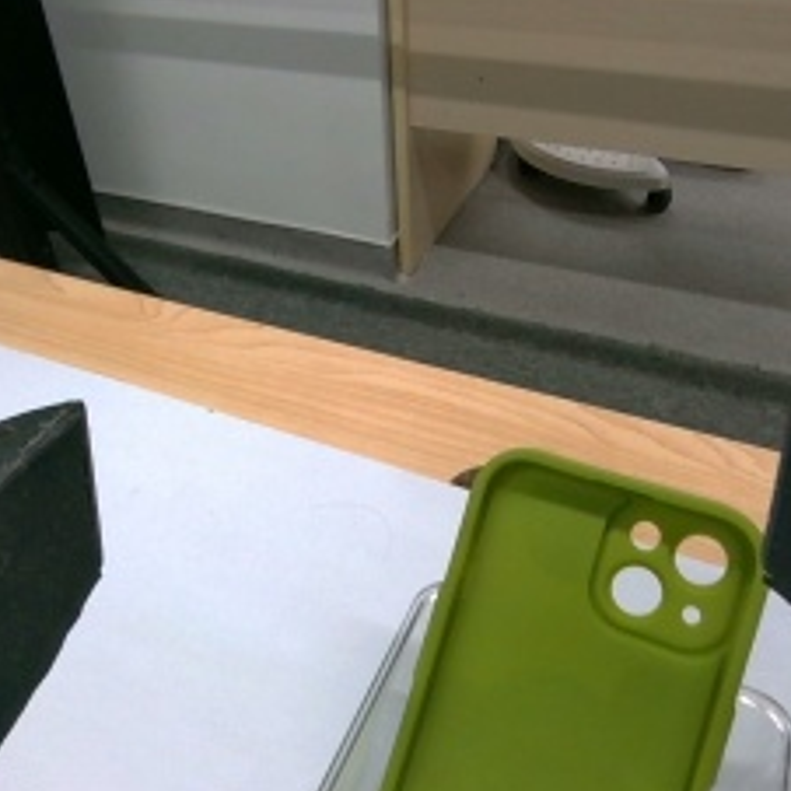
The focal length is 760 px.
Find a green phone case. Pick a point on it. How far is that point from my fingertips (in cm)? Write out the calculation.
Where the fingertips would meet: at (425, 428), depth ≈ 11.2 cm
Green phone case: at (572, 701), depth ≈ 19.9 cm
Forward = object depth - fingertip depth = 19.9 - 11.2 = 8.7 cm
Right of the fingertips ≈ 4.5 cm
Down from the fingertips ≈ 7.7 cm
Total distance = √(forward² + right² + down²) = √(8.7² + 4.5² + 7.7²) = 12.5 cm
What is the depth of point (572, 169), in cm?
174.3
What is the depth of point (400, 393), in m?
0.424
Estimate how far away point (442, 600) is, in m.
0.207
